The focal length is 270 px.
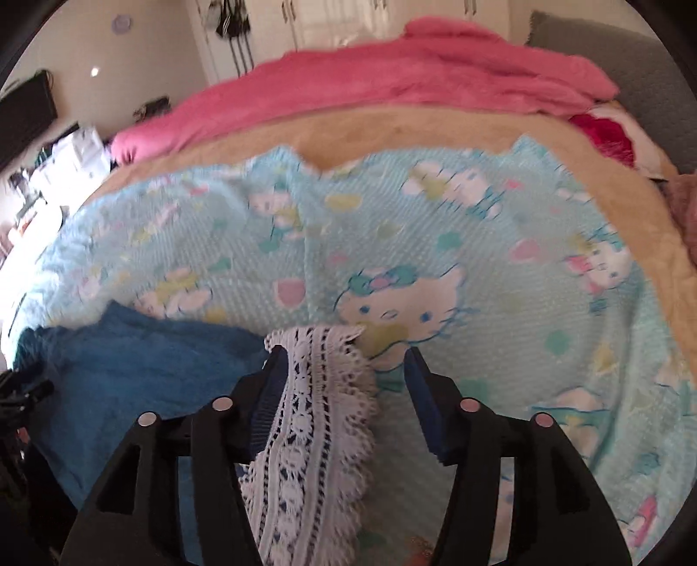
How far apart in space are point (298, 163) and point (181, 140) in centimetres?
57.3

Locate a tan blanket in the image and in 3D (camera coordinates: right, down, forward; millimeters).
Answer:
(391,134), at (78, -257, 396)

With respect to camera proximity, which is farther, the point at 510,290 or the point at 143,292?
the point at 143,292

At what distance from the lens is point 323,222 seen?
0.843ft

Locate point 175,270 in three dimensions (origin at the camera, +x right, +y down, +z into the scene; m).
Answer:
(-0.183, -0.017, 0.245)

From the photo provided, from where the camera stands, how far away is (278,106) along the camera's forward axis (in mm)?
536

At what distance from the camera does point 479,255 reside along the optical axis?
0.193 m

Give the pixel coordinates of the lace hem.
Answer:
(312, 419)

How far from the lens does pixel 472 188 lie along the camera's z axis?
0.814 feet

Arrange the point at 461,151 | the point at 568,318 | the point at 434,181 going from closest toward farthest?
the point at 568,318 < the point at 434,181 < the point at 461,151

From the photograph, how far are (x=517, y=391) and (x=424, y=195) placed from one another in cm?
20.2

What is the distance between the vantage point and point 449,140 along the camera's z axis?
370 millimetres

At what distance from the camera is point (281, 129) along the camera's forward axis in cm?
49.0

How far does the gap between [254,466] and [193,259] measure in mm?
220

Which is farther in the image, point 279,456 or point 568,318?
point 568,318

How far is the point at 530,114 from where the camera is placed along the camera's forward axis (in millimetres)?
493

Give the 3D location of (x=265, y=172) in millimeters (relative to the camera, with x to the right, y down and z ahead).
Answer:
(-113, -162, 344)

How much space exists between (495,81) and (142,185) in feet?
3.240

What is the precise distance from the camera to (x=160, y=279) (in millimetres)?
241
